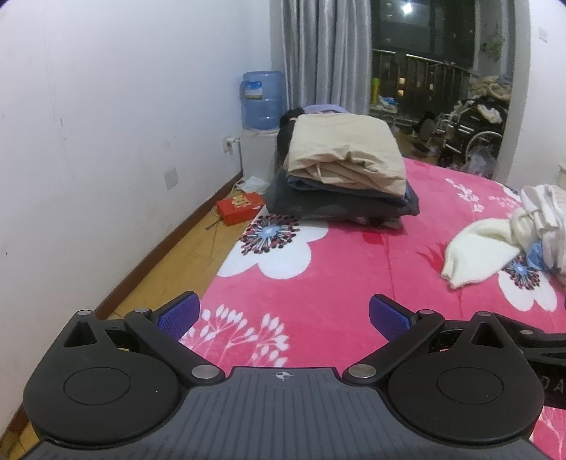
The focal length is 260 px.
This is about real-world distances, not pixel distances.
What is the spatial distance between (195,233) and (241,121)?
0.785m

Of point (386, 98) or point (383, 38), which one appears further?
point (383, 38)

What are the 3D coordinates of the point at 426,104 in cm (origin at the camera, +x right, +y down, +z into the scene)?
(172.5, -157.5, 262.9)

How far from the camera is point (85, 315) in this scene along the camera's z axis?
0.078 metres

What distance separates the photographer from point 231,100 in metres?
1.429

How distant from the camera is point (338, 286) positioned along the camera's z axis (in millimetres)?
404

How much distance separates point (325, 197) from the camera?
1.669 ft

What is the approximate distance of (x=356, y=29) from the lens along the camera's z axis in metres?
1.198

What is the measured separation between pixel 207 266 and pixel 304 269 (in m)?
0.796

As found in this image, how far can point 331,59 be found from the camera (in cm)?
135.5

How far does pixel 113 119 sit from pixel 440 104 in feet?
10.797

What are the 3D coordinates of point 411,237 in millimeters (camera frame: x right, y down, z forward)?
(259, 10, 499)

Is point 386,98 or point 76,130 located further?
point 386,98

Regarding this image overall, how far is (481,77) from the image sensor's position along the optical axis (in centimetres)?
201.3

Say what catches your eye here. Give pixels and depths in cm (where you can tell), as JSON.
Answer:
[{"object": "red box", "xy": [240, 208], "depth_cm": 140.3}, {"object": "sweater", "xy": [477, 251], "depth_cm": 44.3}, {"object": "blue water jug", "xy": [262, 101]}]

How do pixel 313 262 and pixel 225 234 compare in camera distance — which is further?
pixel 225 234

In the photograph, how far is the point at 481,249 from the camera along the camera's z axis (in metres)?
0.448

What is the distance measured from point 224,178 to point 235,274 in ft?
4.045
